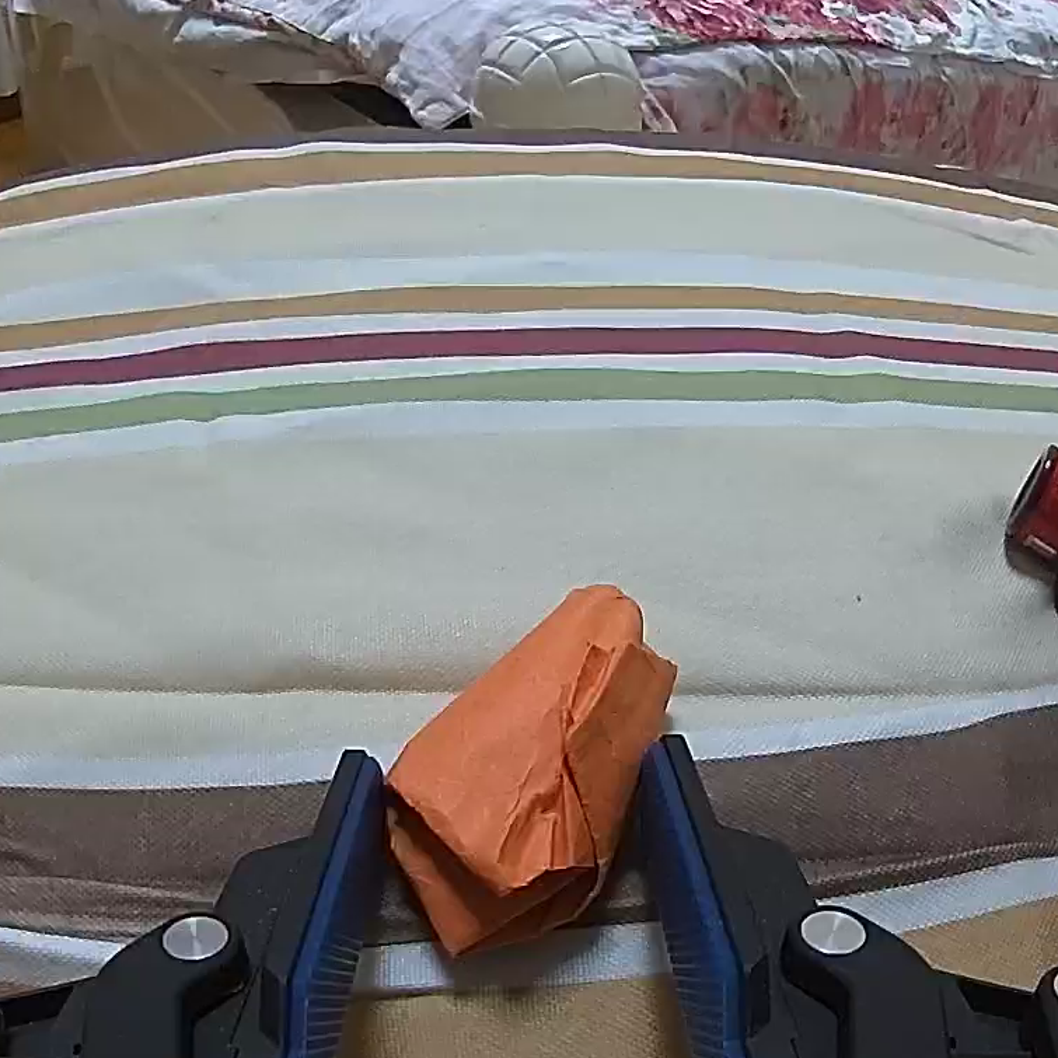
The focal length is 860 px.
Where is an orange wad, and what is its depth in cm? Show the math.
Location: (529, 770)
Edge pixels: (462, 691), (612, 857)
Span in pixels = sqrt((612 - 462)**2 + (857 - 691)**2) = 224 px
Actual span ~ 3.2 cm
Distance from the camera = focal length * actual span / span in pixels = 860 * 3.2 / 224 = 12.3 cm
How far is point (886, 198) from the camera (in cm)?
29.3
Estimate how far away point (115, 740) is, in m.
0.134
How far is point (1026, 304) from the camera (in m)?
0.250
